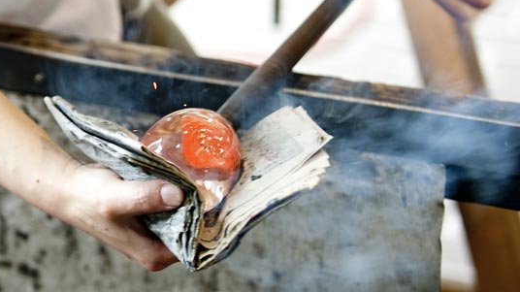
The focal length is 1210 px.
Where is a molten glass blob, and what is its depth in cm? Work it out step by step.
Position in the image: (199, 149)
Opposite edges: (164, 116), (233, 183)
Size in the image = sqrt((233 - 164)^2 + (183 - 116)^2) = 96 px
Actual size: about 8.1 cm
Distance from the camera = focal length * actual size / size in the image = 1210 * 8.1 / 96 = 102.1 cm
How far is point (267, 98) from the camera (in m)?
1.127
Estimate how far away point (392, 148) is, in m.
1.133
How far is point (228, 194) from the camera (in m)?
1.034
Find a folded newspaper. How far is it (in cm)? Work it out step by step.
Position in the image: (246, 202)
Opposite edges: (70, 140), (316, 184)
Size in the image = sqrt((316 - 70)^2 + (184 - 140)^2) = 250 px
Actual size: about 20.6 cm
Distance from the camera = focal length * actual size / size in the image = 1210 * 20.6 / 250 = 99.7 cm
